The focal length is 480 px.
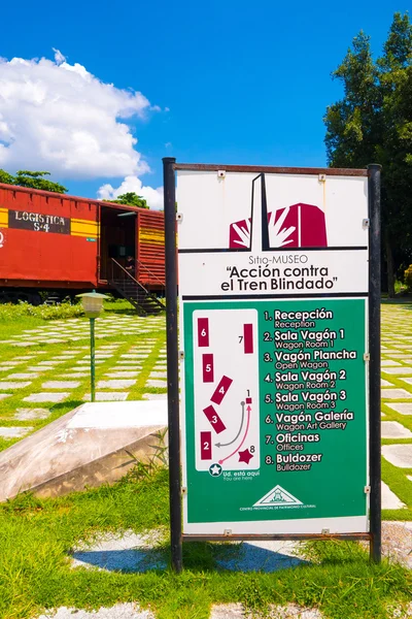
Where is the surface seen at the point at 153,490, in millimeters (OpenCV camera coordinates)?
(-326, 1134, 3018)

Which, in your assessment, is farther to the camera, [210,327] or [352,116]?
[352,116]

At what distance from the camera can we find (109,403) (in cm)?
398

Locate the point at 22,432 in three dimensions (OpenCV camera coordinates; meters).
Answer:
(-1.63, 1.09, 4.26)

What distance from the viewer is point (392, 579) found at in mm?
2115

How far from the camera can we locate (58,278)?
15812 millimetres

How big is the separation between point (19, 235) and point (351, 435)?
552 inches

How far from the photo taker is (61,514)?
2756 millimetres

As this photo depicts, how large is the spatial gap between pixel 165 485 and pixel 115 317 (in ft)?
45.3

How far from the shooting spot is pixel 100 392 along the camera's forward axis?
19.5 feet

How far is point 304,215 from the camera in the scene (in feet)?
7.23

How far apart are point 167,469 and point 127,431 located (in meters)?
0.37

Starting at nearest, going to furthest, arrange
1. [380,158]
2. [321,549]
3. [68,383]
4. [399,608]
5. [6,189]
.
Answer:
[399,608] → [321,549] → [68,383] → [6,189] → [380,158]

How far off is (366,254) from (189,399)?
106cm

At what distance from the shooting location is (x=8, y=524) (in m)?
2.58

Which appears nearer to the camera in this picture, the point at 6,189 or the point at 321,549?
the point at 321,549

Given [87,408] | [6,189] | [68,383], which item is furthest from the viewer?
[6,189]

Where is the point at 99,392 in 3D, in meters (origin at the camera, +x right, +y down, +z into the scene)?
(-1.32, 1.02, 5.94)

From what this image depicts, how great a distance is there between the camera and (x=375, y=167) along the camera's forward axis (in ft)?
7.22

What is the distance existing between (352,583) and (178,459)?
0.92 m

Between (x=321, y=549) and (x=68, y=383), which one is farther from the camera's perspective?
(x=68, y=383)

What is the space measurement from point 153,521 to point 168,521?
0.27 feet

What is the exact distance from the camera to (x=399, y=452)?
3.83 metres
